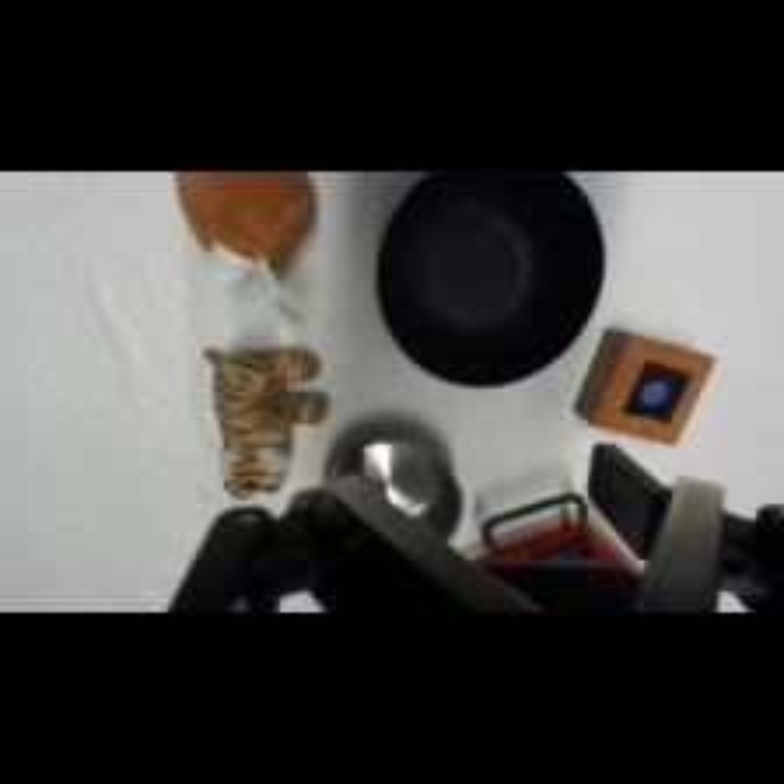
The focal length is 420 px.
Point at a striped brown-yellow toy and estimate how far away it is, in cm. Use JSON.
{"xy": [264, 414], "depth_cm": 35.0}
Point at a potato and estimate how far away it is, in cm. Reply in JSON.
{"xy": [246, 211], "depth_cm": 28.6}
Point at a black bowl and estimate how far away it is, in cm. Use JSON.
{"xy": [491, 274], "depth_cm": 37.9}
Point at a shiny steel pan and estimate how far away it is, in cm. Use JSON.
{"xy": [393, 481], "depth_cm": 43.5}
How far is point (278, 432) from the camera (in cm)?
34.8
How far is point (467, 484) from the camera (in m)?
0.446
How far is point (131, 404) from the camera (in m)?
0.400
